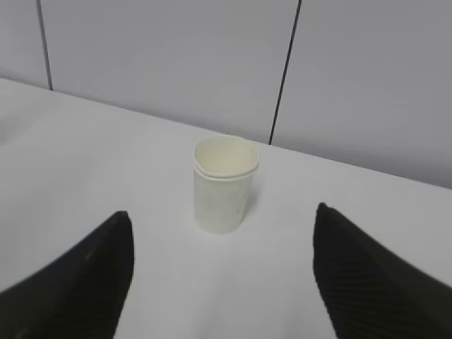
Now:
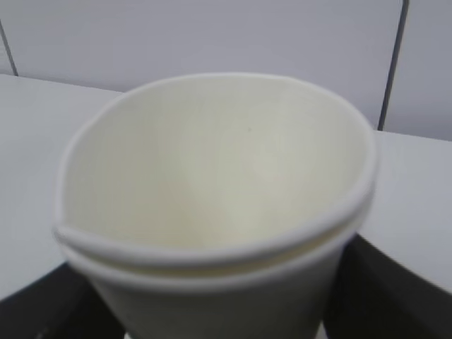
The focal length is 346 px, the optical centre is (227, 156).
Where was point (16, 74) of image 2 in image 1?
[52, 88]
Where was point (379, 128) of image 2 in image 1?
[269, 143]
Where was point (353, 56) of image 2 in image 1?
[259, 111]
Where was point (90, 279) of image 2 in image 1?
on the gripper
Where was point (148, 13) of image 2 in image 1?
[157, 74]
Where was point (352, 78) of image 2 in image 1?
[258, 120]
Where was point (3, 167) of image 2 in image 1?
[88, 153]
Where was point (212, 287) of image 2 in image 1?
[218, 180]
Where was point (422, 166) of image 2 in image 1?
[282, 162]
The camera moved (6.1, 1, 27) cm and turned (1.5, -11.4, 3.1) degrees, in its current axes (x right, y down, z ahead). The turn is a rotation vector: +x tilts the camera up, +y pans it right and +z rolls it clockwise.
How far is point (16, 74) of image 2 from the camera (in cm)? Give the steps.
In image 1: (52, 88)
Lens distortion: small
Corrected for the turn = (52, 88) rotated by (-1.5, 11.4, -3.1) degrees = (129, 109)
Shift in x = 129 - 16 = 113 px
Pixels from centre = 129 - 227 = -98 px
Depth = (focal length × move right - pixels from centre × move ahead) / shift = (346 × 6.1 - (-98) × 27) / 113 = (2110.6 - (-2646)) / 113 = 4756.6 / 113 = 42.1 cm
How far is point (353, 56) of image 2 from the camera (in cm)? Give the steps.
In image 1: (259, 111)
Lens distortion: small
Corrected for the turn = (259, 111) rotated by (-1.5, 11.4, -3.1) degrees = (328, 115)
Shift in y = 115 - 56 = 59 px
Pixels from centre = 115 - 156 = -41 px
Depth = (focal length × move down - pixels from centre × move ahead) / shift = (346 × 1 - (-41) × 27) / 59 = (346 - (-1107)) / 59 = 1453 / 59 = 24.6 cm
